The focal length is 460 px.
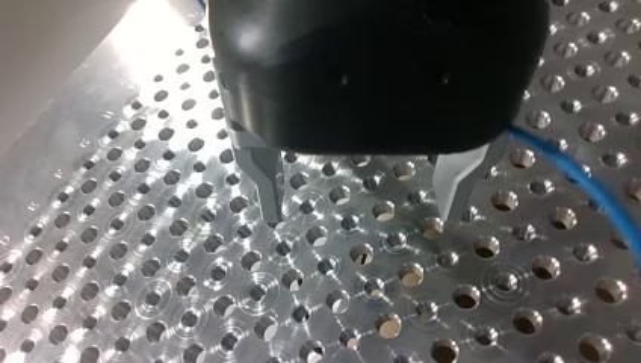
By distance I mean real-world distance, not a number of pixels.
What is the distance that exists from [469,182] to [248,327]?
95 millimetres

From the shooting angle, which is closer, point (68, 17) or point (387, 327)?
point (387, 327)

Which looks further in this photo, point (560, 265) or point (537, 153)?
point (537, 153)

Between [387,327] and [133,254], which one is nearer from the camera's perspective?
[387,327]

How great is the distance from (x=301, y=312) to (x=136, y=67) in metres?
0.179

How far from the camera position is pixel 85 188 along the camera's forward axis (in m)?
0.226

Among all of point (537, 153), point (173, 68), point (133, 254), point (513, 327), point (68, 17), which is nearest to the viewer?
point (513, 327)

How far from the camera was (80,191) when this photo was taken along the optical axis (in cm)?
22.6

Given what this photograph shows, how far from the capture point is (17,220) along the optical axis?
22.7cm

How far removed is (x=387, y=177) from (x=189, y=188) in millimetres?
91

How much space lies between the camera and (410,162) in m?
0.189

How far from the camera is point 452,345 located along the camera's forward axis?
153 mm

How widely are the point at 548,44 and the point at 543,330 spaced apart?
0.411 feet

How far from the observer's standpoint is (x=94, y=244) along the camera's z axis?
0.682 ft

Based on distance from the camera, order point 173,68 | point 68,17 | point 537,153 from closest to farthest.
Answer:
point 537,153, point 173,68, point 68,17

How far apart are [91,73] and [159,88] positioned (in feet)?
0.176

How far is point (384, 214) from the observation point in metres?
0.187

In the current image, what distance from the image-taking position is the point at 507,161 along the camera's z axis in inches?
7.05

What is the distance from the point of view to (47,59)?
0.292 metres

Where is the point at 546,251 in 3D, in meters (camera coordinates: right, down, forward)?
(0.076, 0.019, 0.159)

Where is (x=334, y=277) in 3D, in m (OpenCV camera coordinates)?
(0.003, 0.031, 0.173)

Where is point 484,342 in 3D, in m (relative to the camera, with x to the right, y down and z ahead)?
(0.052, 0.048, 0.151)

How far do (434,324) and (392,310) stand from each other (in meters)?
0.015
